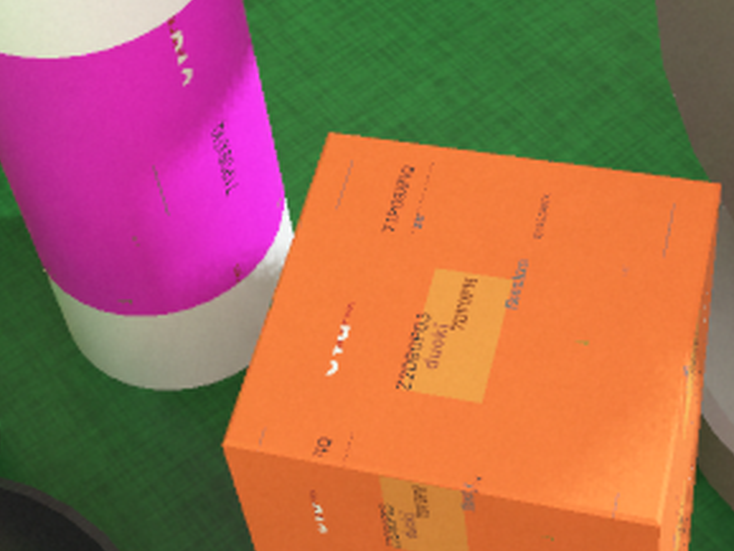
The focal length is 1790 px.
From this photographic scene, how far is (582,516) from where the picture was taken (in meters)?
0.297

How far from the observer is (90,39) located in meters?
0.418

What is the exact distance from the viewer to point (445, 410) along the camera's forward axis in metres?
0.309

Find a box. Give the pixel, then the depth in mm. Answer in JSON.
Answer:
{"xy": [481, 471], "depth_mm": 301}

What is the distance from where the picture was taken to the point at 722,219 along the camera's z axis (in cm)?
51.7
